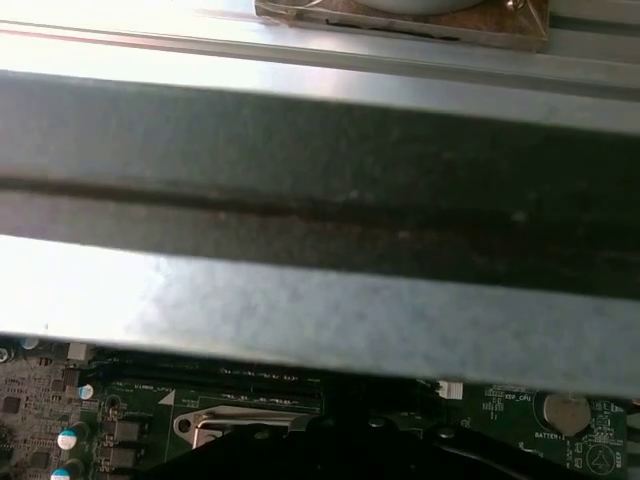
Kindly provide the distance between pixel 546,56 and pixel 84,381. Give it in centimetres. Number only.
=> 28.1
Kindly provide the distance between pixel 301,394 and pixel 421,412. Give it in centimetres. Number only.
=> 5.2
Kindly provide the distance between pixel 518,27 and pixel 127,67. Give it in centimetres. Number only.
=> 21.3
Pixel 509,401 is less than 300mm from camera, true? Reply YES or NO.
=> YES
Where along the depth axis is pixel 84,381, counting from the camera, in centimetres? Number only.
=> 15.9
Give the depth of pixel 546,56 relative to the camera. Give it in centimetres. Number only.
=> 22.0
